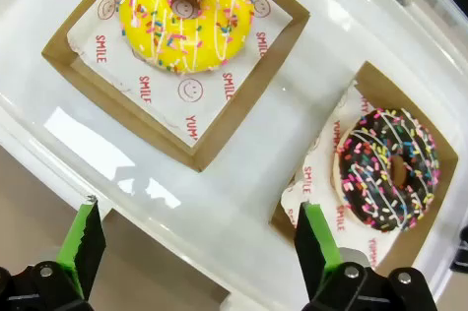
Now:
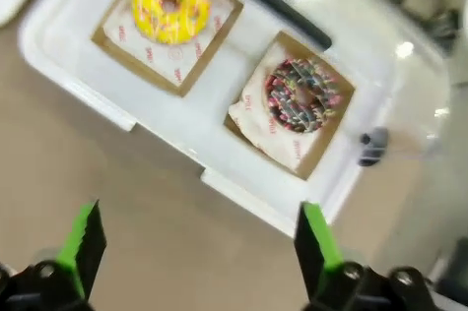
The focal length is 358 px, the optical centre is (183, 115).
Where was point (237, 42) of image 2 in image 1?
[296, 78]
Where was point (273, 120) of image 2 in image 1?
[345, 209]
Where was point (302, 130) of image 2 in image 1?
[392, 228]
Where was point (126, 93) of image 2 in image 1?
[101, 153]
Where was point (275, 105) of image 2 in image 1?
[357, 189]
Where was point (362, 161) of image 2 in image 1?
[457, 268]
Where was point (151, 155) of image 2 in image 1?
[138, 262]
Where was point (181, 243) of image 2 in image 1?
out of view
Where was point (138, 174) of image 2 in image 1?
[115, 289]
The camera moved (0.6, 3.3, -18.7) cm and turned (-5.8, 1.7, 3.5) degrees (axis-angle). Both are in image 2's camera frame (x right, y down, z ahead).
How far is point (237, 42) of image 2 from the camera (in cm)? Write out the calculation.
Match in image 1: (296, 78)
Lens distortion: small
With the camera's turn undone = (296, 78) rotated by (5.8, -1.7, -3.5) degrees = (283, 35)
Disparity in x = 283 - 237 = 46 px
Pixels from centre = 283 - 183 = 100 px
Depth = (focal length × move right - pixels from centre × move ahead) / disparity = (358 × 0.6 - 100 × (-18.7)) / 46 = (214.8 - (-1870)) / 46 = 2084.8 / 46 = 45.3 cm
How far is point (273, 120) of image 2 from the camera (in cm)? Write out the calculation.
Match in image 1: (345, 209)
Lens distortion: too large to triangulate
Depth by eye ≈ 45.0 cm
